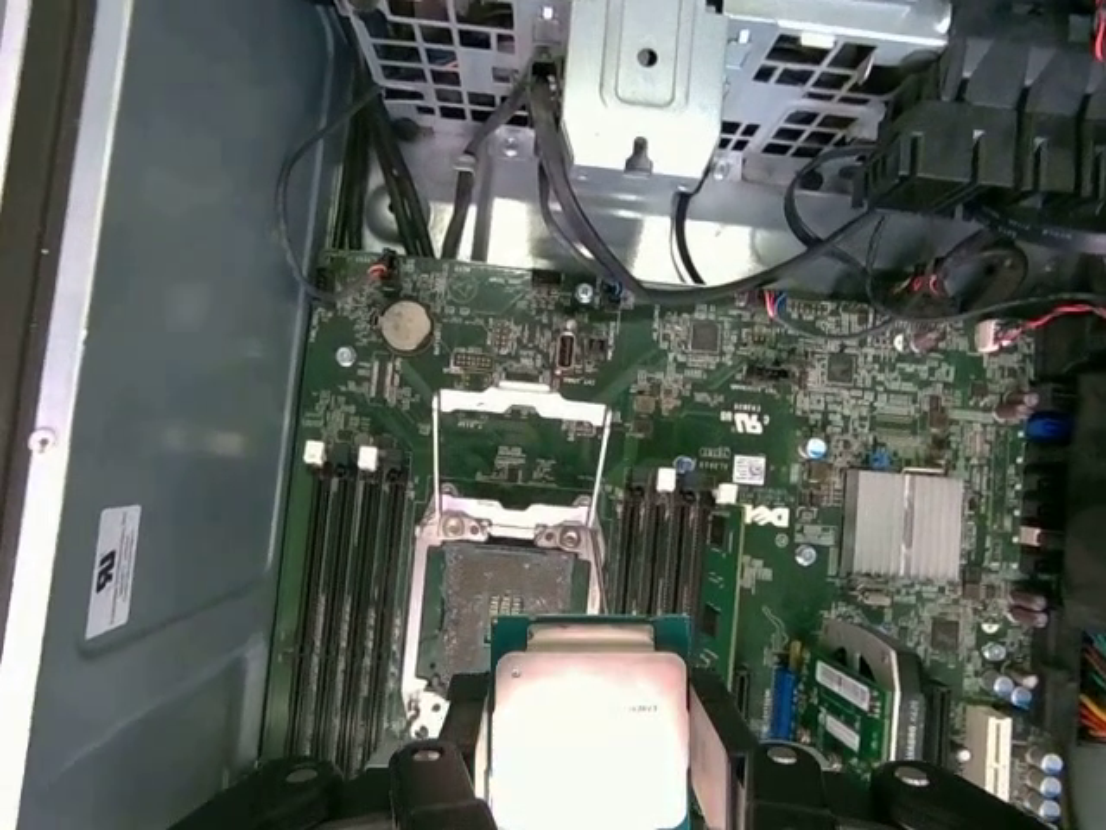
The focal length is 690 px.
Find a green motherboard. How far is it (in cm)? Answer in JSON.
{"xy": [688, 445], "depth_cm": 28.2}
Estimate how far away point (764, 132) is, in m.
0.280
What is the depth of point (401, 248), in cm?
29.9
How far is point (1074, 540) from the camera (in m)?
0.259
